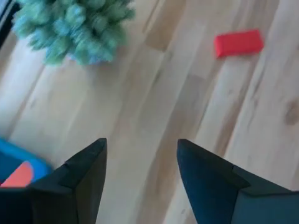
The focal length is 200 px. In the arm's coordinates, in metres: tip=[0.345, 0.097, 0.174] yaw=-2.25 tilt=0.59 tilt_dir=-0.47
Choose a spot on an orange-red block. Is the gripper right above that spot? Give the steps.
Orange-red block: at (20, 174)
Where the gripper would land: (153, 155)
Offset right in the picture ~ -0.183 m
Offset up in the picture ~ -0.025 m
Picture right, in the arm's axes = (cos(yaw), sin(yaw)) = (cos(-2.25), sin(-2.25)) = (-0.628, -0.778)
Picture up, in the arm's axes = (-sin(yaw), cos(yaw)) = (0.778, -0.628)
Move = offset right * picture right + offset up * picture up = -0.183 * (-0.628, -0.778) + (-0.025) * (0.778, -0.628) = (0.095, 0.158) m
Goal = tip + move = (0.345, 0.097) + (0.095, 0.158) = (0.440, 0.255) m
Distance to move = sqrt(0.095**2 + 0.158**2) = 0.184 m
Lined up (within 0.02 m)? 0.184 >= 0.02, so no
